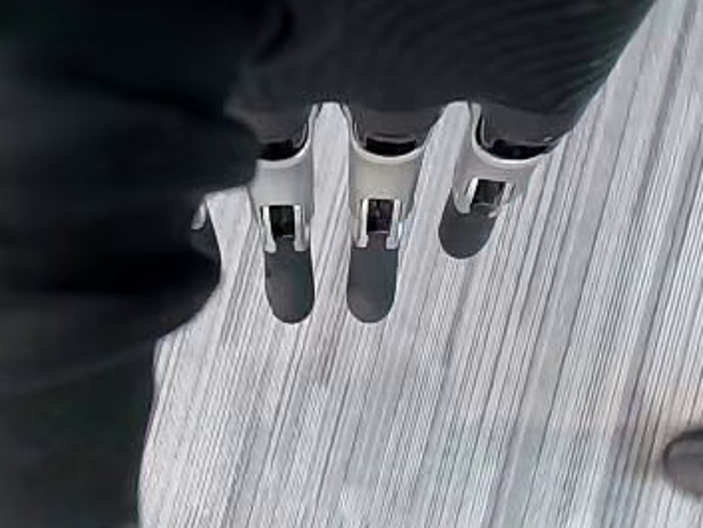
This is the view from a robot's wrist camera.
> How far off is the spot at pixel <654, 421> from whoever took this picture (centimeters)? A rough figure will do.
48
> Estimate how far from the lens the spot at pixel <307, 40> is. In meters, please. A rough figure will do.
0.07
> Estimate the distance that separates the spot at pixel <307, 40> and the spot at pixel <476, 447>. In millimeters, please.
503
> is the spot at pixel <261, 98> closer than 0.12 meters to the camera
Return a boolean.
True
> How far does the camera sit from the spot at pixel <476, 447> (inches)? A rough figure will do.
21
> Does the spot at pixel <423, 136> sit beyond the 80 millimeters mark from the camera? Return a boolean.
True
